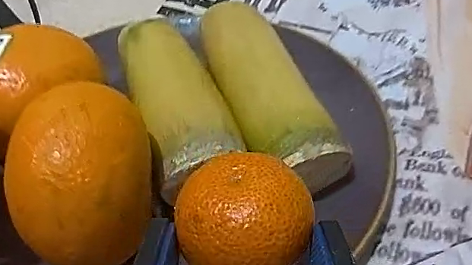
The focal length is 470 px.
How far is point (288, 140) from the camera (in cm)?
16.5
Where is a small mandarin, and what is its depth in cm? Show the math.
Location: (244, 219)
Endpoints: (176, 228), (314, 209)
Size in the image = √((314 - 176)² + (228 - 209)²) = 139 px
Physical size ≈ 3.5 cm
Distance from the camera = focal length · physical size / size in the image = 470 · 3.5 / 139 = 11.8 cm
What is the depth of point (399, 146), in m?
0.195
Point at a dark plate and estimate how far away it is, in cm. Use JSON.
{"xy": [368, 105], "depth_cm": 19.9}
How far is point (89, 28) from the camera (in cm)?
29.1
